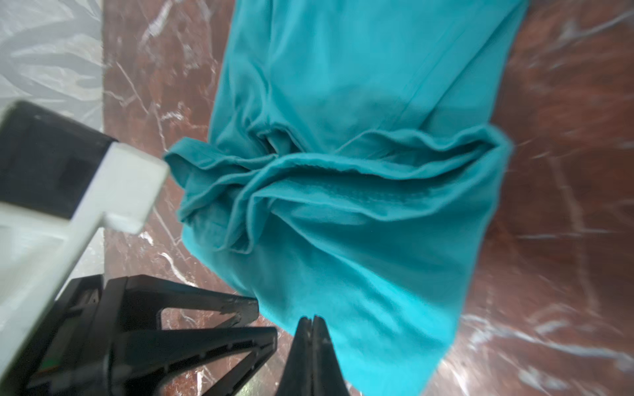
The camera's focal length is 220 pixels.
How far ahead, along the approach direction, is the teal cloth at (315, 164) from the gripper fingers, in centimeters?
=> Looks like 5.1 cm.
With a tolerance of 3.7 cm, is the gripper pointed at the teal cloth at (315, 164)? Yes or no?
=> no
